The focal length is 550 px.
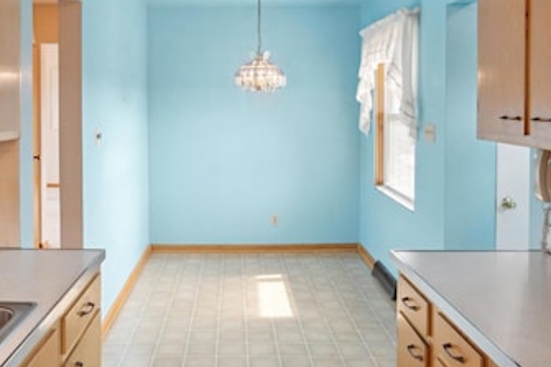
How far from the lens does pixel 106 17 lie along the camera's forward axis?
147 inches

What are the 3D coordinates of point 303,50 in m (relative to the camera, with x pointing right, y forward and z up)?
(0.28, 5.67, 1.39)

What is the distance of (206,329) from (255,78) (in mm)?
2089

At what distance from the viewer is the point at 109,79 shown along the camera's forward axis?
391cm

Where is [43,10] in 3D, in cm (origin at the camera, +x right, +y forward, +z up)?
(-208, 465, 155)

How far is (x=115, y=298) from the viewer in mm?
4094

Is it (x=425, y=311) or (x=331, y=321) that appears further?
(x=331, y=321)

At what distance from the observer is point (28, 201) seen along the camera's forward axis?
2367 mm

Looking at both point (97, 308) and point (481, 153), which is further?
point (481, 153)

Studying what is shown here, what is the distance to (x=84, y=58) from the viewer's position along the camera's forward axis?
3.22m

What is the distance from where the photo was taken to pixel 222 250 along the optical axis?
5853mm

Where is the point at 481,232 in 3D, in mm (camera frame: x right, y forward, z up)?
(1279, 3649, -296)

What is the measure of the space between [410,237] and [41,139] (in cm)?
326

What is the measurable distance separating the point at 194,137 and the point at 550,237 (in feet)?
13.1

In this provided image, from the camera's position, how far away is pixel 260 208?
5.87m

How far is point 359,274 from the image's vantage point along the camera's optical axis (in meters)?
5.22

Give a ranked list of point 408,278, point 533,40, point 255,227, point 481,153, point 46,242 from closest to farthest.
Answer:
point 533,40
point 408,278
point 481,153
point 46,242
point 255,227

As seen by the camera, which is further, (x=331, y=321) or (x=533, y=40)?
(x=331, y=321)

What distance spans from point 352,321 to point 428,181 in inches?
44.1

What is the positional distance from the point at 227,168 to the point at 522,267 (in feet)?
13.0

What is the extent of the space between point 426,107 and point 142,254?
2973mm

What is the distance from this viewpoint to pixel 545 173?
7.18 ft

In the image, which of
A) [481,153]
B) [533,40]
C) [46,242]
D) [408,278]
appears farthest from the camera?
[46,242]
